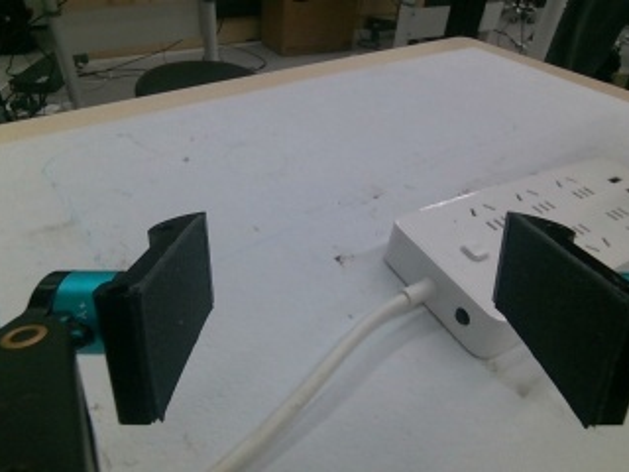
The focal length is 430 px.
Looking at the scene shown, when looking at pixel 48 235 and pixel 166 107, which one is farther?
pixel 166 107

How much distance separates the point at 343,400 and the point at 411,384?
34 millimetres

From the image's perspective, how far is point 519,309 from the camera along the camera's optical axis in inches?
3.80

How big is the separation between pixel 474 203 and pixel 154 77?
1.047 metres

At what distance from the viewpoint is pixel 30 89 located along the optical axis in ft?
6.102

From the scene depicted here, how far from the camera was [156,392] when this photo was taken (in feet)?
0.243

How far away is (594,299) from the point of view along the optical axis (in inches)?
2.90

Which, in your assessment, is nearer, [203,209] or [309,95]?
[203,209]

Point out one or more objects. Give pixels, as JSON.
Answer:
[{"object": "power strip", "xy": [486, 276]}, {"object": "cable", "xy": [333, 366]}]

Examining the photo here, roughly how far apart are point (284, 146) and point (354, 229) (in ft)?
0.396

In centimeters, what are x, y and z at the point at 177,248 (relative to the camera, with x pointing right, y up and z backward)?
(-2.7, -0.3, -8.5)

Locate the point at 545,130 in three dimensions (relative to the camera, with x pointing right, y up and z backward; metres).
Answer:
(0.245, 0.112, -0.448)

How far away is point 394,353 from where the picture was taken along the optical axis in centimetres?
21.1

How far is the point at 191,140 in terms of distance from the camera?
0.360 meters

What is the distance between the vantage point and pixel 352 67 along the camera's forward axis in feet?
1.801

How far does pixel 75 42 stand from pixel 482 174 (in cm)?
176.5

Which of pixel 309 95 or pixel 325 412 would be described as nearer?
pixel 325 412

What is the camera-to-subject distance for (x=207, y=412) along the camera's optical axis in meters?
0.179
